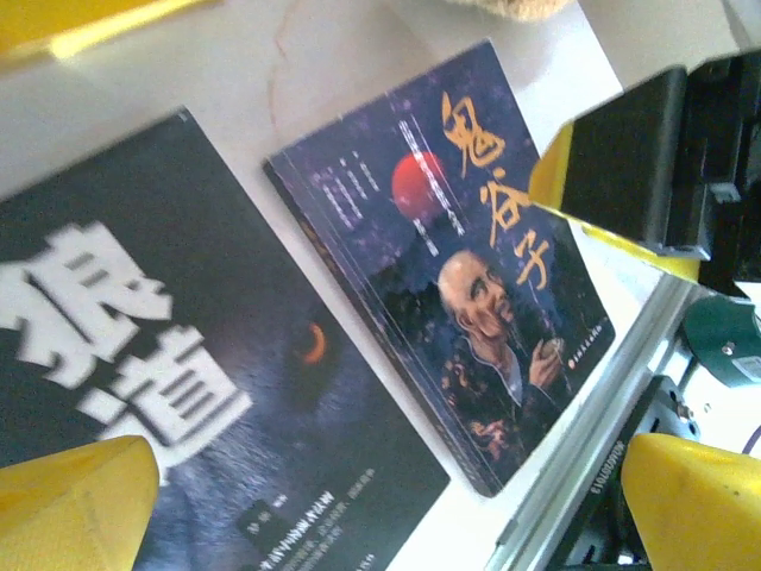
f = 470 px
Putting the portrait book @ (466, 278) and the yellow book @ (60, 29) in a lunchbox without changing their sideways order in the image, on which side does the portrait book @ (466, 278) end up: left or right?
Right.
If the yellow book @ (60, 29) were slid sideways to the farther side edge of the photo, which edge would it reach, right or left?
Right.
